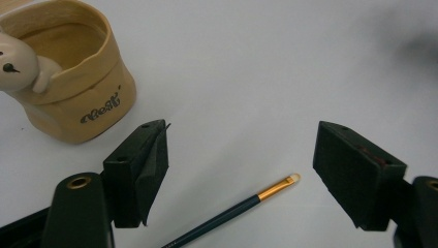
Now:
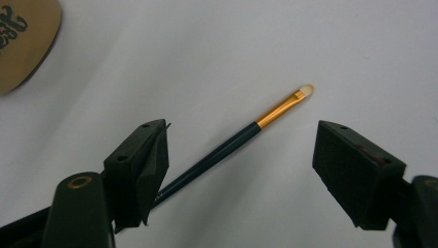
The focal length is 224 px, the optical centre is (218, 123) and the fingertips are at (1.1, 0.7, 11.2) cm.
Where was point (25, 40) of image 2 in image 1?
[113, 112]
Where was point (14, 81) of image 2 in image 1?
[91, 135]
